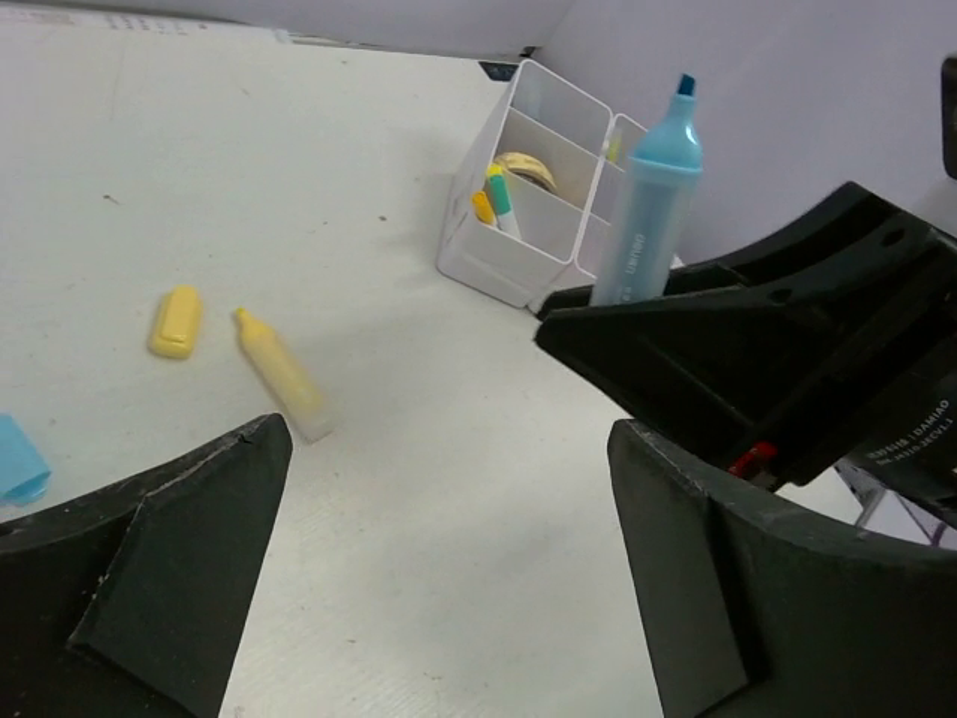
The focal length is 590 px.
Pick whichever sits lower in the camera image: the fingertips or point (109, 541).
point (109, 541)

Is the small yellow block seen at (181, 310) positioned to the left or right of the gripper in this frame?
left

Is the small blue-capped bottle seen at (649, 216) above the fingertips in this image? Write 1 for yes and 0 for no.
1

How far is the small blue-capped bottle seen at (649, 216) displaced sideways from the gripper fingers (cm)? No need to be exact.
right: 6 centimetres

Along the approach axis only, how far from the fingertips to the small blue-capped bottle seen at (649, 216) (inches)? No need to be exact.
3 inches

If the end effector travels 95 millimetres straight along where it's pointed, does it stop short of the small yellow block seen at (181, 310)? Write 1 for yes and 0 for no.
1

